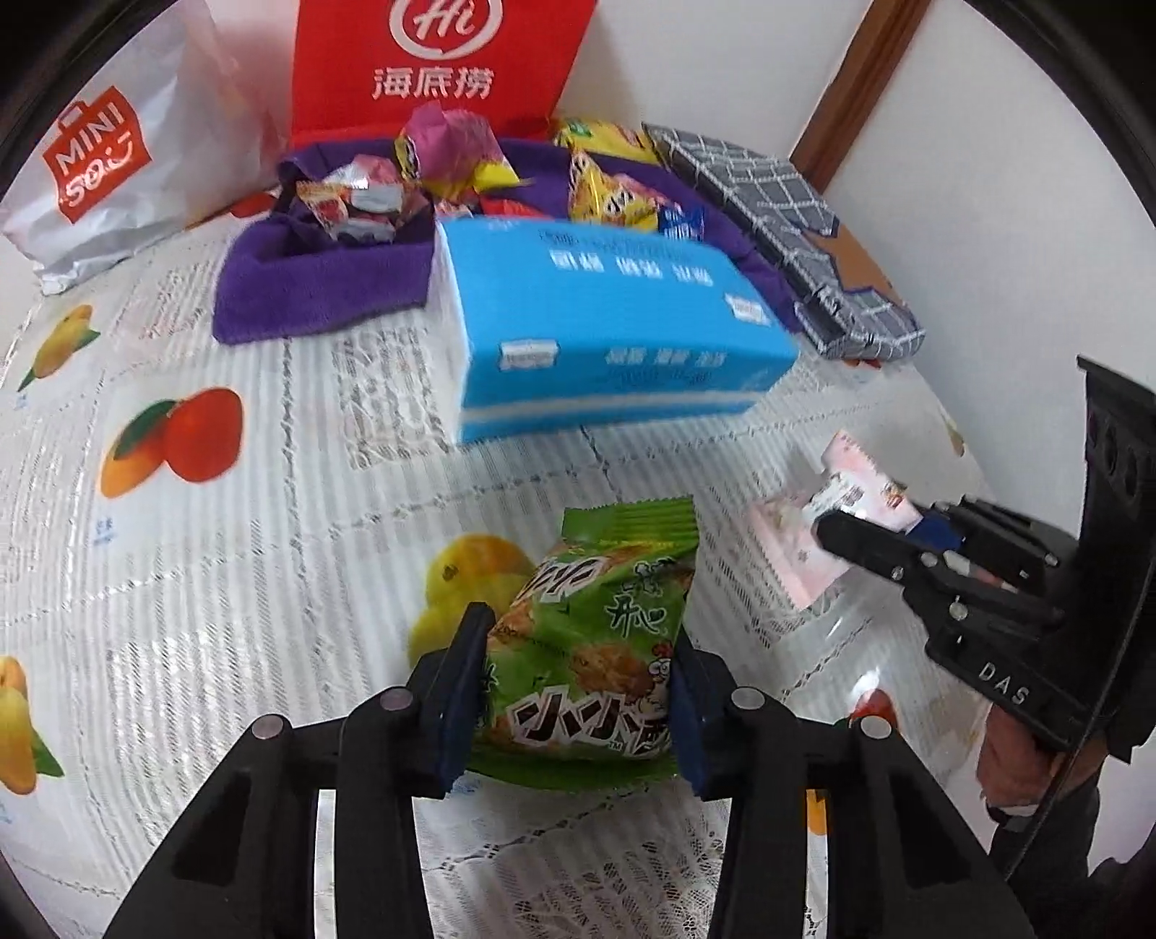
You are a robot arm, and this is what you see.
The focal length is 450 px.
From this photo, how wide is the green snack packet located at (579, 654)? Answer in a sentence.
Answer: Measured across, the green snack packet located at (579, 654) comes to 4.2 cm.
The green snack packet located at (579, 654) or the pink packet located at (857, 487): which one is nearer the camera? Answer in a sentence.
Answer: Comparing the green snack packet located at (579, 654) with the pink packet located at (857, 487), the nearer to the camera is the green snack packet.
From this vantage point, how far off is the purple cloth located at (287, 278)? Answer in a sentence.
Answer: From the viewpoint of this photo, the purple cloth located at (287, 278) is 15.0 cm away.
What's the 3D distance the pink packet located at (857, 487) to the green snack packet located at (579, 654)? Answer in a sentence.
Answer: The pink packet located at (857, 487) and the green snack packet located at (579, 654) sit about 13.3 cm from each other.
